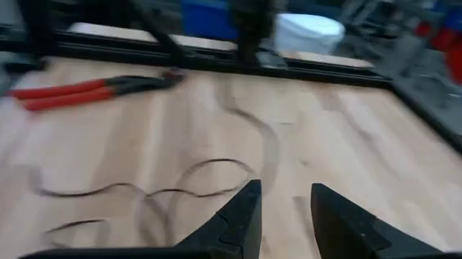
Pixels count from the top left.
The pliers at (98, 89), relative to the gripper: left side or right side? Left
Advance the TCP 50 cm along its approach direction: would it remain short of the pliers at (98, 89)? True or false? False
